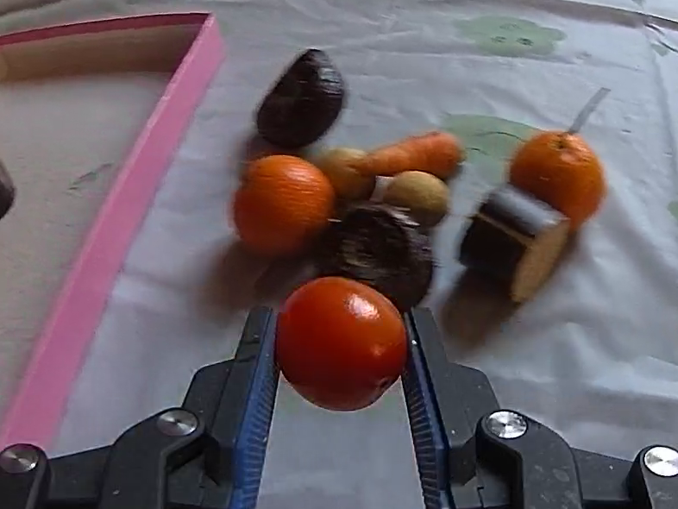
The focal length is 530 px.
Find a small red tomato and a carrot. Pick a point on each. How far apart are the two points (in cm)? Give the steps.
Small red tomato: at (339, 337), depth ~ 10.2 cm
Carrot: at (435, 151), depth ~ 21.5 cm
Gap in the image plane ~ 5.9 cm
Depth gap = 21.5 - 10.2 = 11.3 cm
Total distance = sqrt(gap in the image plane**2 + depth gap**2) = sqrt(5.9**2 + 11.3**2) = 12.7 cm
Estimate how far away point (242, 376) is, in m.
0.089
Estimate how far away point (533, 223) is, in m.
0.165
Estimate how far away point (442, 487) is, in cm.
6.7
